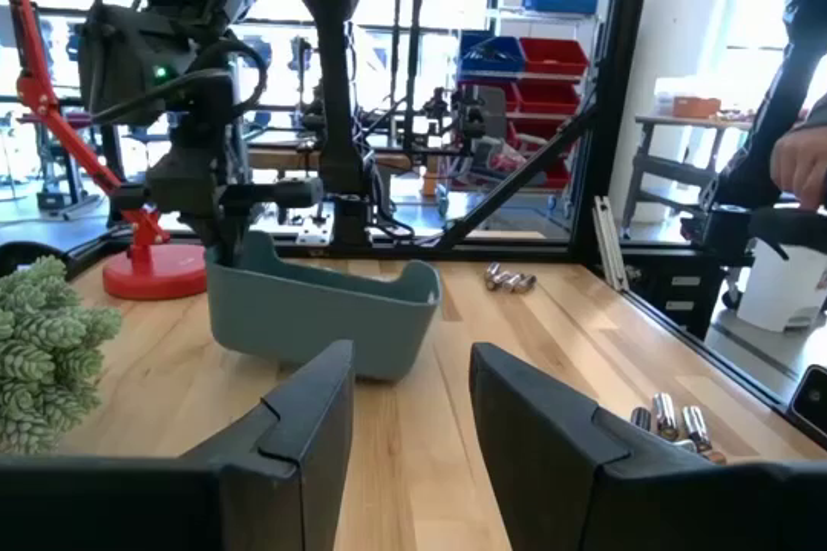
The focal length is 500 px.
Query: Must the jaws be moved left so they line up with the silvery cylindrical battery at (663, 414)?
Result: no
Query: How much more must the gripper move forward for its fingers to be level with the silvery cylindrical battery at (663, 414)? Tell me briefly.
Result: Something like 23 centimeters.
